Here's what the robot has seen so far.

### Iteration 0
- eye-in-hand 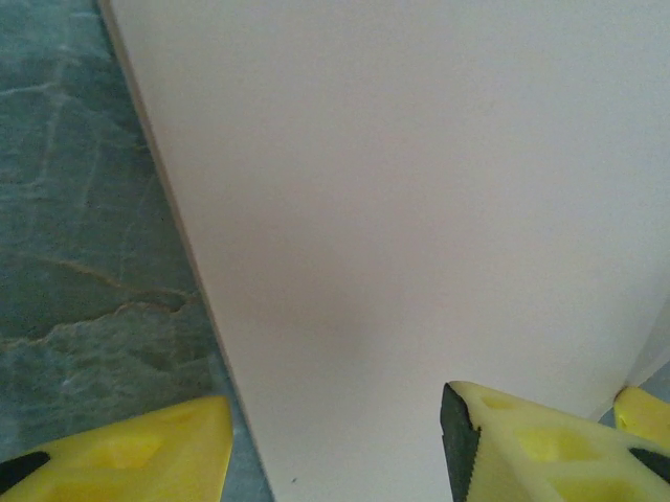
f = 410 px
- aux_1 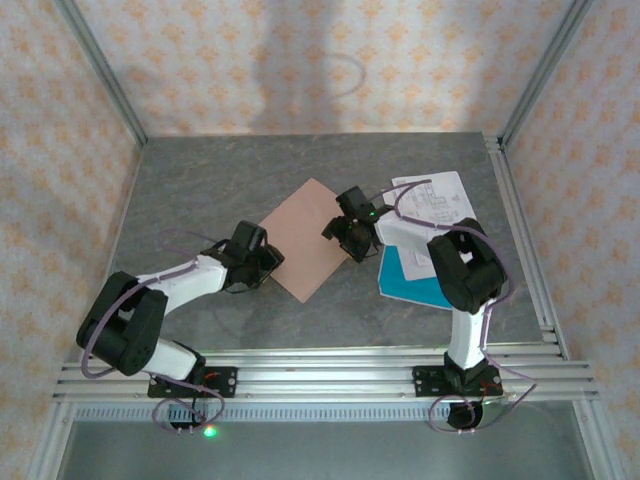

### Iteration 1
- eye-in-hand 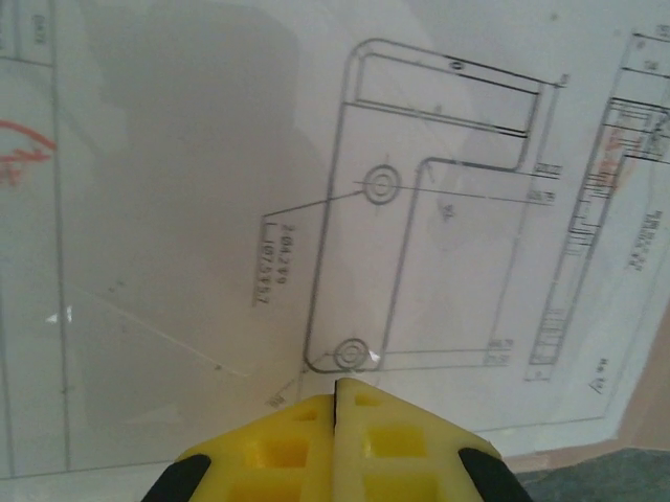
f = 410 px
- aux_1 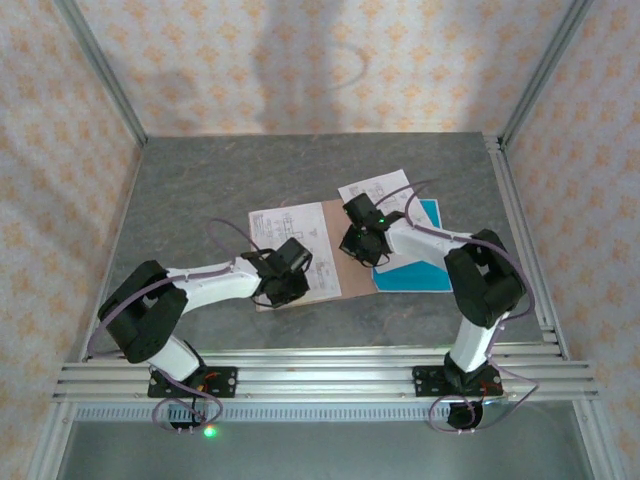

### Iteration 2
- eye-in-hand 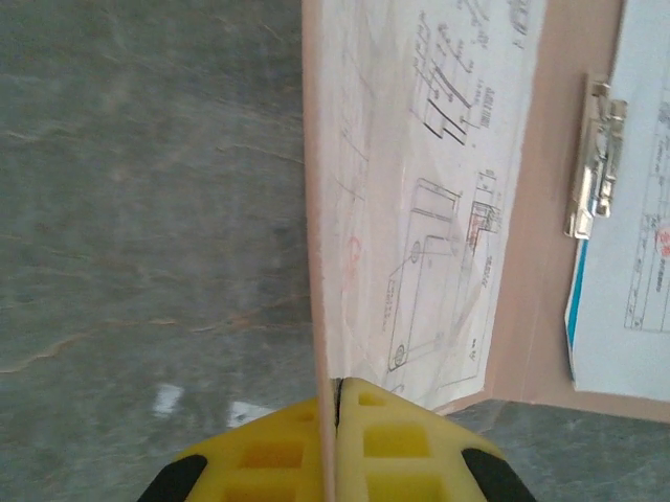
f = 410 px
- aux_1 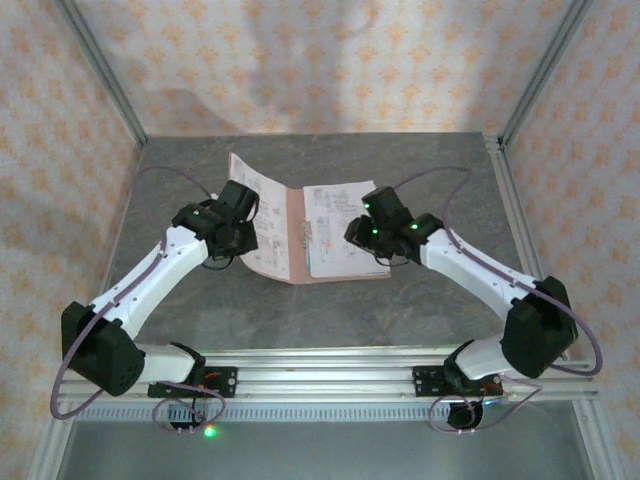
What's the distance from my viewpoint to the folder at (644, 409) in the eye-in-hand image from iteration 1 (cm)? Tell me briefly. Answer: About 14.6 centimeters.
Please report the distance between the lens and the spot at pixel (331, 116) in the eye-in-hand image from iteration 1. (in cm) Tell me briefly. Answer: Looks like 7.8 centimeters.
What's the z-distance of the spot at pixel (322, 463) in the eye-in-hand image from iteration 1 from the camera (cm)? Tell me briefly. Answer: Its depth is about 6.2 centimeters.
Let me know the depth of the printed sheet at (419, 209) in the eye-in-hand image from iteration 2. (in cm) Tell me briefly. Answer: I'd say 18.5 centimeters.
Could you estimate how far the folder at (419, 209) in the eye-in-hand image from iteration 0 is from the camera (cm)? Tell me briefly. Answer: It's about 11.4 centimeters away.
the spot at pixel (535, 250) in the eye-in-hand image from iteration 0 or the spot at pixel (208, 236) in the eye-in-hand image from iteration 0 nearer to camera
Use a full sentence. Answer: It looks like the spot at pixel (208, 236) in the eye-in-hand image from iteration 0 is nearer.
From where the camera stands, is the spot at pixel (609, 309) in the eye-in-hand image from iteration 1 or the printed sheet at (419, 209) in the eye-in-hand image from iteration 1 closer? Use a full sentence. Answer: The printed sheet at (419, 209) in the eye-in-hand image from iteration 1 sits closer.
